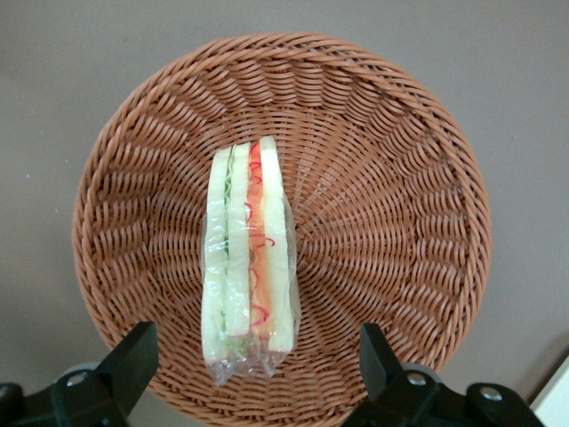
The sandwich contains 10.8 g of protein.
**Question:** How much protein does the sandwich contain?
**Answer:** The sandwich contains 10.8 g of protein.

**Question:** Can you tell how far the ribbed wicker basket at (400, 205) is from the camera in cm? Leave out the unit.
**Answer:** 27.7

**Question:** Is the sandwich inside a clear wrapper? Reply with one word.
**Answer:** Yes

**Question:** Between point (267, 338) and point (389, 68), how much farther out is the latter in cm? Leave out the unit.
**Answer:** 4.1

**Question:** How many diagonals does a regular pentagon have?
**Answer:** Five diagonals

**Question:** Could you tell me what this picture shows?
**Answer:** A plastic-wrapped sandwich lies in a round brown wicker basket on a grey surface, with two black gripper fingers at the bottom of the view.

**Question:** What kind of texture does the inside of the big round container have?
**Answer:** It has a woven texture of brown strands running around and across each other.

